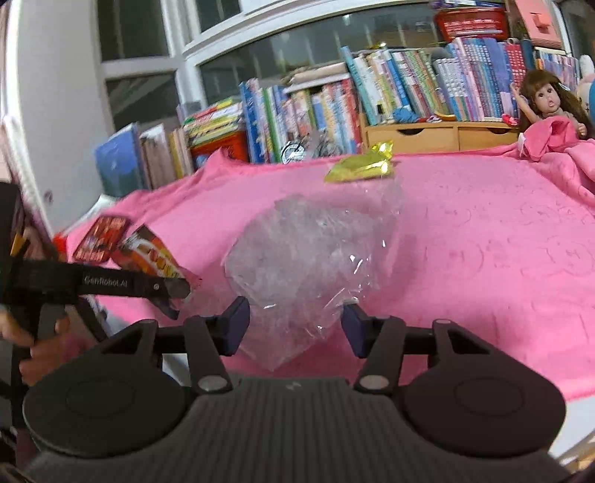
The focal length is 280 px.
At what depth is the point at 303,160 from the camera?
757 mm

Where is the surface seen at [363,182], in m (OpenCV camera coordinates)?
(0.121, -0.099, 0.478)

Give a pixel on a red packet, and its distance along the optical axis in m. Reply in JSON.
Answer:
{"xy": [100, 238], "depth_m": 0.450}

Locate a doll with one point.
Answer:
(547,100)

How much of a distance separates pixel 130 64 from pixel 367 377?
1.180m

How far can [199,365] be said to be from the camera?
0.062 m

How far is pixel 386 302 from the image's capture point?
194mm

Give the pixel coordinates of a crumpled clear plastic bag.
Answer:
[312,260]

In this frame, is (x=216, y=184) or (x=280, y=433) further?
(x=216, y=184)

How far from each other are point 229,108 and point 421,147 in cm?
58.0

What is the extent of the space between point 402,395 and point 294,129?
811 mm

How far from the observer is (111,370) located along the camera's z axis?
5.2 centimetres

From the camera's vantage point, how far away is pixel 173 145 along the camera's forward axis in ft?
2.662

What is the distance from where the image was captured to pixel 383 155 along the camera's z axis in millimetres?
510

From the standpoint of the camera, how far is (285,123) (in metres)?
0.777

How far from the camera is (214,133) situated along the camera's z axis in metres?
0.822

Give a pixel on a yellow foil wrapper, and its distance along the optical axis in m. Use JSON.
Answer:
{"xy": [363, 167], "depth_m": 0.489}

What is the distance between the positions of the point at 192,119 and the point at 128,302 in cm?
74.9

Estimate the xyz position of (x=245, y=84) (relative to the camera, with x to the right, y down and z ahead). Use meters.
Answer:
(-0.149, -0.460, 0.726)

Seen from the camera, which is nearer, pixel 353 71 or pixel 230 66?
pixel 353 71

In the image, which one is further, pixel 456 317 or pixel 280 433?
pixel 456 317
